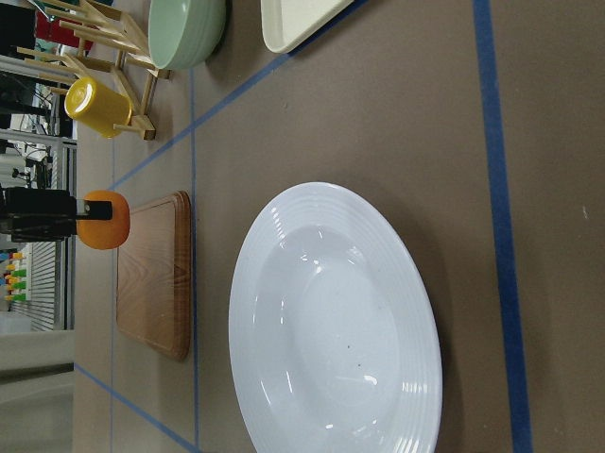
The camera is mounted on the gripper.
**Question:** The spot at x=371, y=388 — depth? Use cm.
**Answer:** 28.7

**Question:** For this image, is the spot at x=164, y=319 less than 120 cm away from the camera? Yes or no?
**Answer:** yes

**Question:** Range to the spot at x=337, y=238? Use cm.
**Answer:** 30.0

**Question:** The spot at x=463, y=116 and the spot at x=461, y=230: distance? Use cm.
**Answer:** 6.6

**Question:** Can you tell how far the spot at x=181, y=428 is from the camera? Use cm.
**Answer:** 55.7

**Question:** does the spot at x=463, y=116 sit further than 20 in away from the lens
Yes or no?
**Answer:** no

